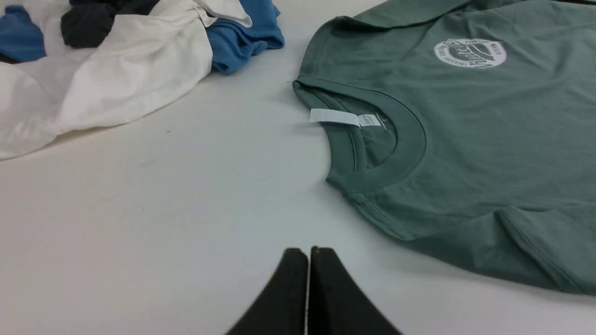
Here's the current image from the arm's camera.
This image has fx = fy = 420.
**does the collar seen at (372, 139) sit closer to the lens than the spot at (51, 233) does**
Nope

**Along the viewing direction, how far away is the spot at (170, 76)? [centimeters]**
45.4 centimeters

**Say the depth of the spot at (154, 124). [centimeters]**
41.5 centimeters

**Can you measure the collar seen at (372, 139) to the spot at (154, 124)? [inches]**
8.3 inches

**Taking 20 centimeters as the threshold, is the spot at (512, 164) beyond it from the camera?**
Yep

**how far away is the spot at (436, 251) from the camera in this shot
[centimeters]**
28.0 centimeters

